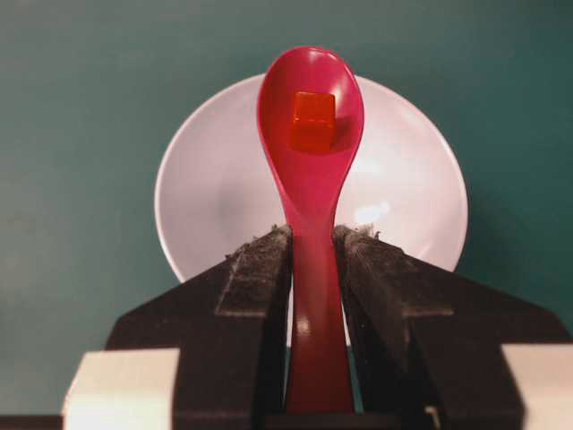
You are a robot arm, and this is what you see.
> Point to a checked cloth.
I can't find the checked cloth in this picture.
